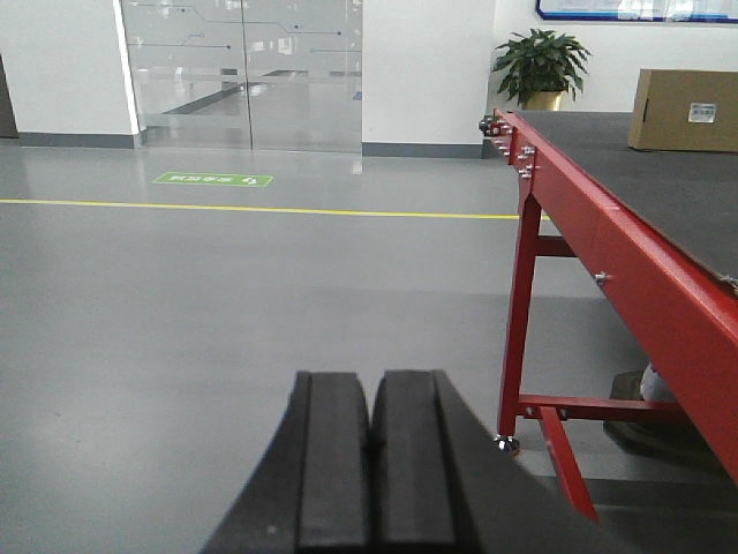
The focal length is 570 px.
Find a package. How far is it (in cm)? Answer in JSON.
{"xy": [680, 110], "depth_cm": 117.9}
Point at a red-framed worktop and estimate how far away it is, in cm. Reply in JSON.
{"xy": [600, 151], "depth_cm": 119.1}
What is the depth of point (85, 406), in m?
1.56
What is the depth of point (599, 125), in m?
1.51
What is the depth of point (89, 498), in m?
1.27
